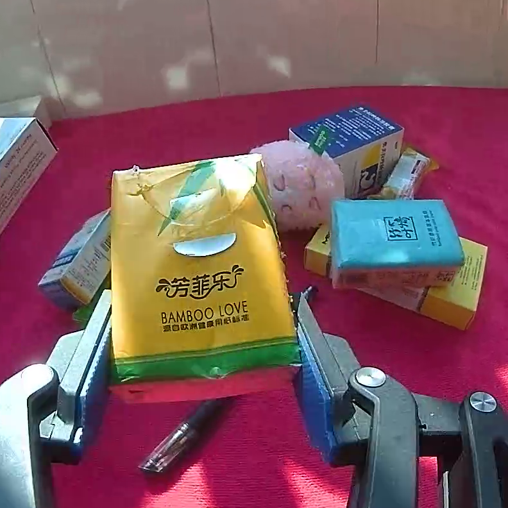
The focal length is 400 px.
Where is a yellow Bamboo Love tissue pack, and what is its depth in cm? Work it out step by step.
Pixel: (199, 263)
Endpoints: (110, 290), (283, 269)
Size in pixels = sqrt((283 - 110)^2 + (290 - 269)^2) = 174 px
True size: about 4.7 cm
Depth = focal length * true size / size in pixels = 400 * 4.7 / 174 = 10.8 cm
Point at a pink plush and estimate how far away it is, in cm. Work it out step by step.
Pixel: (303, 187)
Endpoints: (287, 139), (319, 225)
Size in pixels = sqrt((319 - 287)^2 + (225 - 139)^2) = 92 px
True size: about 5.8 cm
Depth = focal length * true size / size in pixels = 400 * 5.8 / 92 = 25.2 cm
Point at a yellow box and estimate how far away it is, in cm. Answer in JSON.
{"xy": [450, 295], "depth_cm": 19.0}
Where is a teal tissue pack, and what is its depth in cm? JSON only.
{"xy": [395, 238], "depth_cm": 19.4}
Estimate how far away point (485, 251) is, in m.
0.205
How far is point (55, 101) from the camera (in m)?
0.456
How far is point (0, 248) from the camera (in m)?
0.309
